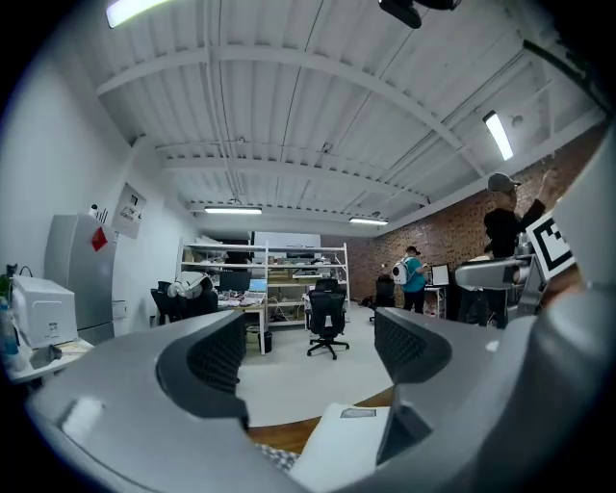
### What's the depth to pixel (x=341, y=304)? Tell me briefly.
Pixel (x=341, y=304) lies at roughly 1.59 m from the camera.

